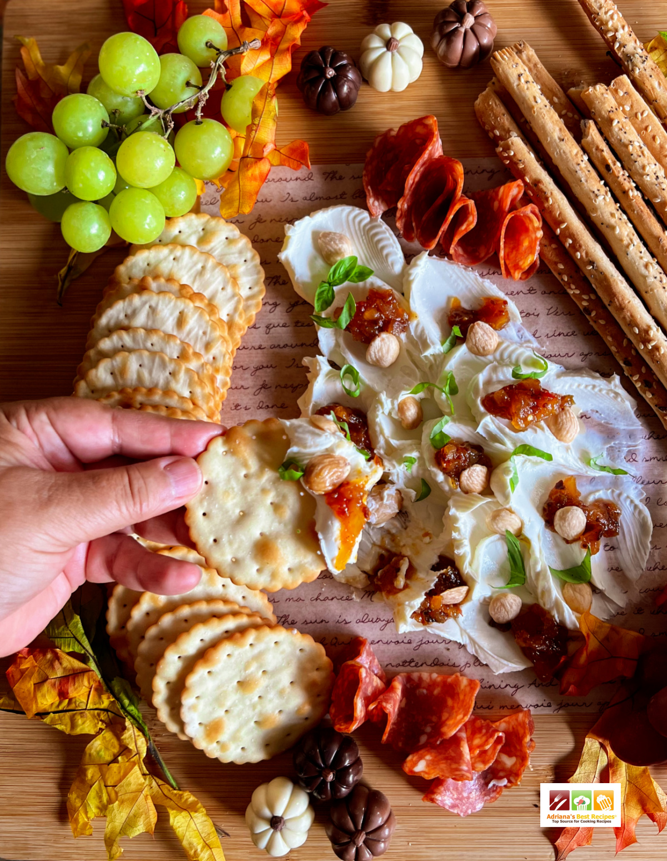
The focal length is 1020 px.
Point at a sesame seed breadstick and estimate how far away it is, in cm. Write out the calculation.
Location: (550, 89)
Edges: (518, 42), (580, 139)
Span in pixels = sqrt((580 - 518)^2 + (139 - 42)^2) = 115 px
Actual span ≈ 4.6 cm
Distance = focal length * actual span / span in pixels = 1020 * 4.6 / 115 = 40.8 cm
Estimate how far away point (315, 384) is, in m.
0.390
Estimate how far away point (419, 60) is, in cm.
40.3
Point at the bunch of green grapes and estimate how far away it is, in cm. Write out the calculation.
Location: (132, 141)
Edges: (46, 216), (224, 48)
Span in pixels = sqrt((224 - 46)^2 + (216 - 48)^2) = 245 px
Actual span ≈ 9.1 cm
Distance = focal length * actual span / span in pixels = 1020 * 9.1 / 245 = 37.9 cm
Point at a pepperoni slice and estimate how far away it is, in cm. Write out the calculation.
Location: (423, 708)
Edges: (372, 719), (478, 688)
Span in pixels = sqrt((478 - 372)^2 + (719 - 688)^2) = 110 px
Actual span ≈ 4.2 cm
Distance = focal length * actual span / span in pixels = 1020 * 4.2 / 110 = 38.9 cm
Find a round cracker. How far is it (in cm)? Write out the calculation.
Location: (254, 511)
Edges: (230, 429), (276, 589)
Span in pixels = sqrt((276 - 230)^2 + (589 - 429)^2) = 166 px
Actual span ≈ 5.9 cm
Distance = focal length * actual span / span in pixels = 1020 * 5.9 / 166 = 36.3 cm
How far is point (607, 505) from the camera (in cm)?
39.4
